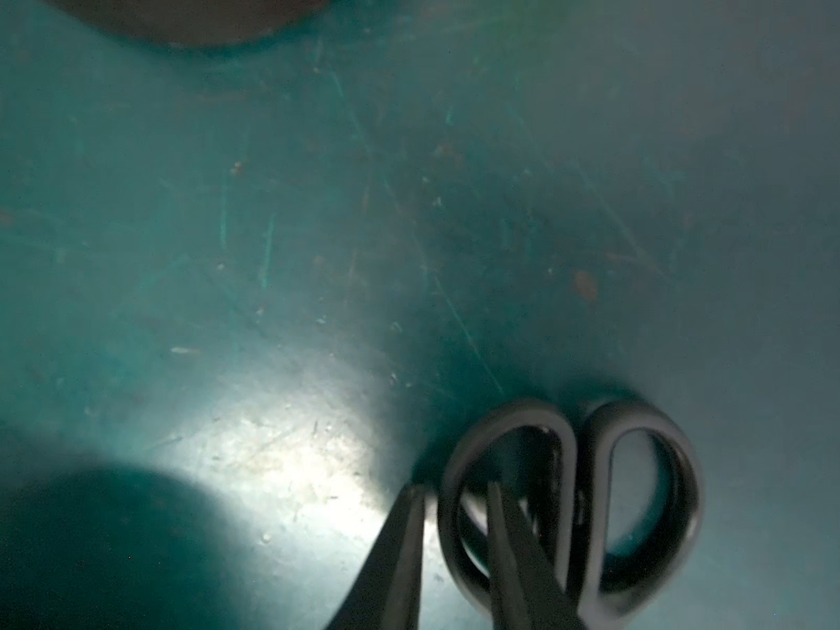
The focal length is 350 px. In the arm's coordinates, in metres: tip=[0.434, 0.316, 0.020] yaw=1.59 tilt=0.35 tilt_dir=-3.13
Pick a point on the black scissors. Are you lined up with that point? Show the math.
Black scissors: pixel (595, 490)
Spot straight below the gripper: (455, 517)
Gap right in the picture: about 0.034 m
Gap up in the picture: about 0.011 m
Picture right, in the arm's axes = (cos(yaw), sin(yaw)) = (cos(1.59), sin(1.59)) = (-0.019, 1.000)
Picture up, in the arm's axes = (-sin(yaw), cos(yaw)) = (-1.000, -0.019)
Move = gap right * picture right + gap up * picture up = 0.034 * (-0.019, 1.000) + 0.011 * (-1.000, -0.019) = (-0.012, 0.034) m
Target = tip + move = (0.434, 0.316) + (-0.012, 0.034) = (0.422, 0.350) m
Length of the move = sqrt((-0.012)^2 + 0.034^2) = 0.036 m
Lined up (within 0.02 m)? 0.036 >= 0.02, so no
